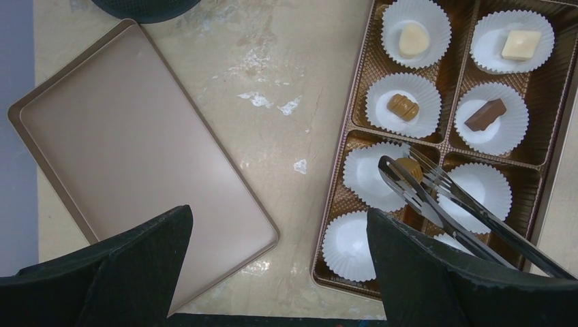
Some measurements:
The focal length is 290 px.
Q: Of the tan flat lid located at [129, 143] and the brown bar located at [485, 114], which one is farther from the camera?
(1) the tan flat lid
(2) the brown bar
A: 1
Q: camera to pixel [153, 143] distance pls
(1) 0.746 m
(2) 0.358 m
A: 2
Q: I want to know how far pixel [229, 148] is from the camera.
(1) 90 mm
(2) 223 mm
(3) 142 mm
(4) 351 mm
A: 4
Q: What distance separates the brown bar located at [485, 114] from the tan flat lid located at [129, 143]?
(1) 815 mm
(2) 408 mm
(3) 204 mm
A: 2
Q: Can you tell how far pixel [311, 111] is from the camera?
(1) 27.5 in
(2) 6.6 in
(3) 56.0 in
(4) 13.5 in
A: 4
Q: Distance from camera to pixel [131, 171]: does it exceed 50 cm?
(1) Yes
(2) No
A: 2
